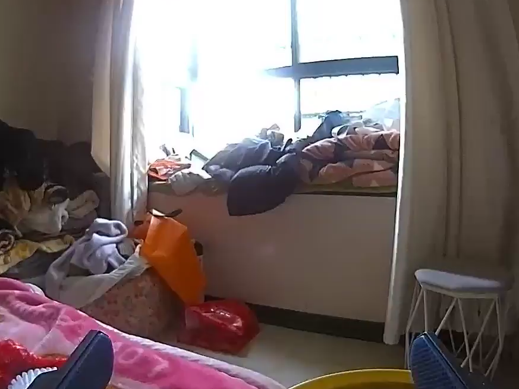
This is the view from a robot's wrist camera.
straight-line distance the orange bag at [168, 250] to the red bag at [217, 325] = 0.40 meters
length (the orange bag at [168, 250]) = 0.42 meters
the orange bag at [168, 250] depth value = 1.61 meters
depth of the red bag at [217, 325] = 1.56 meters
